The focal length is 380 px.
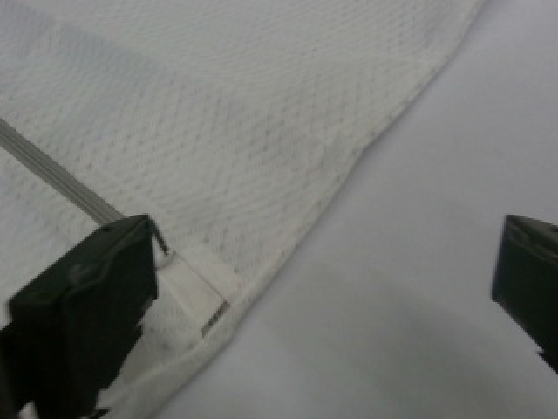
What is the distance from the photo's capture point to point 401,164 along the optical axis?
15.4 centimetres

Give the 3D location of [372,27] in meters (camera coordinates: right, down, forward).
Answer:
(0.049, -0.095, 0.194)

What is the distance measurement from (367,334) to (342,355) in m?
0.011

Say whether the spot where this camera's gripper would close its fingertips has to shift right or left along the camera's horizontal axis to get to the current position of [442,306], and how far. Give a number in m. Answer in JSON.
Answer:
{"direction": "right", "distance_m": 0.043}

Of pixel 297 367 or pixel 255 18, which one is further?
pixel 255 18

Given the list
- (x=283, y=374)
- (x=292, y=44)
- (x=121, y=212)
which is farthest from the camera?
(x=292, y=44)

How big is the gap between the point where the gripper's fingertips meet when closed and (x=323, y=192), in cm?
4.0

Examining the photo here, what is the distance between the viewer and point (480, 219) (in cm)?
14.0

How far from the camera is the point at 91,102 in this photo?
0.190 metres

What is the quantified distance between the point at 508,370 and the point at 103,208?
159mm

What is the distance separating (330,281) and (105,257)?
0.081m

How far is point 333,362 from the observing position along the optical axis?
0.403ft

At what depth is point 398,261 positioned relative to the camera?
13.6 cm

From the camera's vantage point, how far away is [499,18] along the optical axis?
190mm

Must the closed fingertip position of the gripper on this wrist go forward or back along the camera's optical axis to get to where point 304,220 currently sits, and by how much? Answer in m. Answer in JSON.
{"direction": "forward", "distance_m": 0.033}

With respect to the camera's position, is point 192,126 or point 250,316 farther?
point 192,126

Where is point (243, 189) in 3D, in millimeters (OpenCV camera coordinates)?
(-14, -8, 155)

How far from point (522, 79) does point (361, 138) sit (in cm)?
8.3

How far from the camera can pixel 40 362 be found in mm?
61

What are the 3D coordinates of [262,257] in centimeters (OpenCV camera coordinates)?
(-0.6, 1.8, 13.9)

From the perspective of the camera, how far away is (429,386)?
11.7 centimetres

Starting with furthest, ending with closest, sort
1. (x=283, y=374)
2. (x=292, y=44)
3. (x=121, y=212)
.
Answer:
(x=292, y=44) → (x=121, y=212) → (x=283, y=374)

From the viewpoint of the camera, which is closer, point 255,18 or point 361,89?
point 361,89

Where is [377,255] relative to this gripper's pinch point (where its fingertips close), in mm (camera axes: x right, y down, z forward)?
(24, 10, 25)

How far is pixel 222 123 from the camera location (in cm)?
17.3

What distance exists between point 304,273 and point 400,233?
0.128ft

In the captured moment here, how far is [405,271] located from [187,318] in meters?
0.077
